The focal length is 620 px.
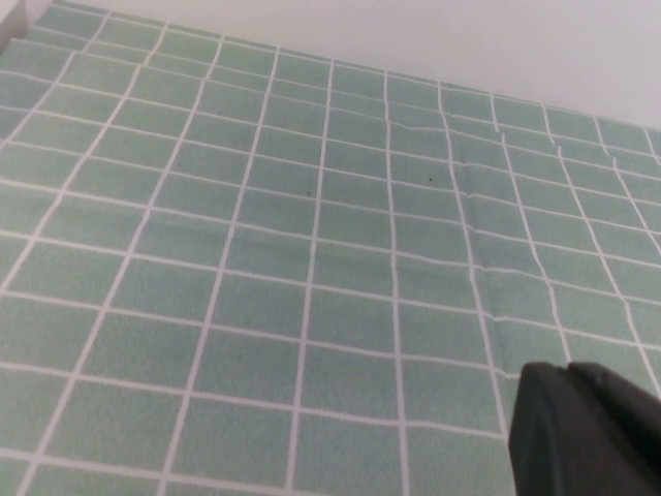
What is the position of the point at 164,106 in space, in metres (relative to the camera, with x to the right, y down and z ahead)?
(-0.108, -0.102, 0.427)

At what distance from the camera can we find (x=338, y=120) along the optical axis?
0.46m

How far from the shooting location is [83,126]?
0.39 m

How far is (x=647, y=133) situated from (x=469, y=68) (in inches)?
5.93

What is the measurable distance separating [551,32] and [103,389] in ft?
1.38

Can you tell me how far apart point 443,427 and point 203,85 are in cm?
31.1

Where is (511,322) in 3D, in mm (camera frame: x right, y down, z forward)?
(95, 34, 317)

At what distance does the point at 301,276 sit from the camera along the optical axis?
1.060 ft

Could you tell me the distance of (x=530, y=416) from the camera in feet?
0.35

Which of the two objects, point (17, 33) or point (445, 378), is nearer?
point (445, 378)

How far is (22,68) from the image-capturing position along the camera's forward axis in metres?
0.44

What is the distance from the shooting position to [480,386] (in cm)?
28.1

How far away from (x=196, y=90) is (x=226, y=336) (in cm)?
23.2

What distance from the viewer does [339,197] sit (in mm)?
382

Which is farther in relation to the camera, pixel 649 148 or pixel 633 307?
pixel 649 148

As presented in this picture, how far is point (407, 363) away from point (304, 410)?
5.6cm

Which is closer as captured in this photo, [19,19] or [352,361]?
[352,361]

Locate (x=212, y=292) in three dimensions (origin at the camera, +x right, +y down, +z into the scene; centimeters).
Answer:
(-5.5, 1.8, 30.6)

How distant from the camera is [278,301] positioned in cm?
30.8

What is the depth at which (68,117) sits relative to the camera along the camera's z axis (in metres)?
0.40
